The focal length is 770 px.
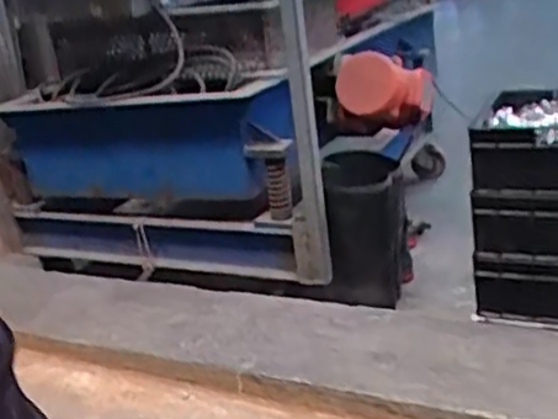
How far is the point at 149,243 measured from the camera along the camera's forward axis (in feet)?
5.076

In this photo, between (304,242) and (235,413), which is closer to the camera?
(235,413)

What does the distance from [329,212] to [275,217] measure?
109mm

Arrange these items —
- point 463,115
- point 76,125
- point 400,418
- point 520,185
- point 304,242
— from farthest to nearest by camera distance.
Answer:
point 463,115 → point 76,125 → point 304,242 → point 520,185 → point 400,418

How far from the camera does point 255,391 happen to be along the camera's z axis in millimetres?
1049

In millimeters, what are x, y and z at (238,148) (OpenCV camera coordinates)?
(-73, -110, 1380)

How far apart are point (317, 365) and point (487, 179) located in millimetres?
371

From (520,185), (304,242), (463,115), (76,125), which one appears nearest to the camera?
(520,185)

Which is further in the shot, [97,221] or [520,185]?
[97,221]

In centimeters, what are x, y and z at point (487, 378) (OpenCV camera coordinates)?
(25.4, 20.7, 94.5)

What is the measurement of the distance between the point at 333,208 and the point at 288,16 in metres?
0.358

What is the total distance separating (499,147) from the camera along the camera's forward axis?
1.059 meters

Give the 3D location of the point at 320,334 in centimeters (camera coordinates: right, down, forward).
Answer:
(6.0, 17.8, 109.5)

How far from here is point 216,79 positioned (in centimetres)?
147.1

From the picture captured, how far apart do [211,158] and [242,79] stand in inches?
6.21

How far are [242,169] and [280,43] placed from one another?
233 millimetres

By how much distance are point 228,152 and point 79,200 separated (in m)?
0.389

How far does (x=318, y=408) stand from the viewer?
1004mm

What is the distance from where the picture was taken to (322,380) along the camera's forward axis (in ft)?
3.305

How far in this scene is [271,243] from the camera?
142.7cm

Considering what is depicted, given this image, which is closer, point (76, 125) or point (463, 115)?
point (76, 125)

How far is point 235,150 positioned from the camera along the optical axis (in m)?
1.384

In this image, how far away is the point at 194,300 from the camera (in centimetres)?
122.2
